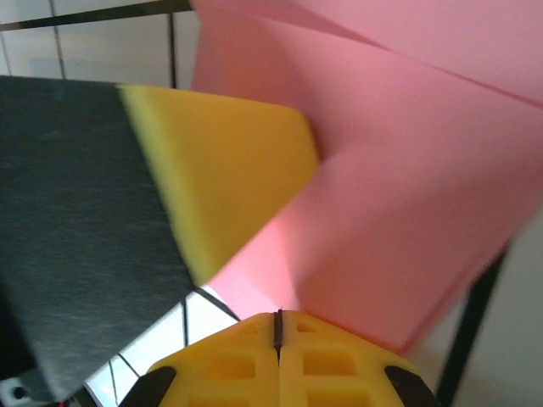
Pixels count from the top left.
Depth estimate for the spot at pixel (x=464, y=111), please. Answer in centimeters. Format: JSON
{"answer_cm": 5.8}
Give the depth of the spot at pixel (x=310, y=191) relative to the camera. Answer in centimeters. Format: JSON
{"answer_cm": 8.5}
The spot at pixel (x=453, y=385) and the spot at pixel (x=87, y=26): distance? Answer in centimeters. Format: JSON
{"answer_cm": 18.0}
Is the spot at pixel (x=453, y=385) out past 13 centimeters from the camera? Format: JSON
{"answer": false}
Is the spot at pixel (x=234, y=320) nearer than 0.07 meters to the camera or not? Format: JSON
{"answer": false}
